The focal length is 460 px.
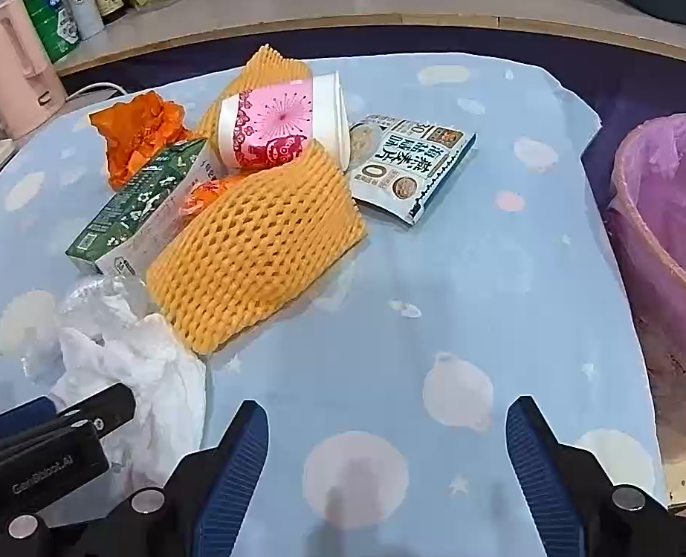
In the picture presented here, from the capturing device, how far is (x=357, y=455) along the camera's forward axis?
0.657 ft

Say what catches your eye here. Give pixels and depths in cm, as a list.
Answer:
- counter (384, 4): 51.4 cm
- snack packet (406, 160): 30.0 cm

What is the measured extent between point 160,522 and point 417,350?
17.6 centimetres

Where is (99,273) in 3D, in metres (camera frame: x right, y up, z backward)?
(-0.150, 0.004, -0.256)

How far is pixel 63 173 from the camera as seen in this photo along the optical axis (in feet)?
1.41

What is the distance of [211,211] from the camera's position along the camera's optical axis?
0.23 m

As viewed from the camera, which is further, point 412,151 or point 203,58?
point 203,58

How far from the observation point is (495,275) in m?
0.25

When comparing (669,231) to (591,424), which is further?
(669,231)

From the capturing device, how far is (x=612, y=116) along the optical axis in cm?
55.6

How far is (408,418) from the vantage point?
8.20 inches

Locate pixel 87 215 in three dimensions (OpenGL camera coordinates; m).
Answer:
(-0.230, 0.058, -0.365)

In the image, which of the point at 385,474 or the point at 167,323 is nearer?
the point at 385,474

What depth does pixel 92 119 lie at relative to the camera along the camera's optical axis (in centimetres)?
30.1

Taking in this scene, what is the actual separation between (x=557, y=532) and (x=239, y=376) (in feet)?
0.63

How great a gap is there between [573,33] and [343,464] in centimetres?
50.1

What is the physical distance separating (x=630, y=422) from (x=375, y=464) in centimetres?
12.9

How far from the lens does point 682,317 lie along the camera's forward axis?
0.20 meters
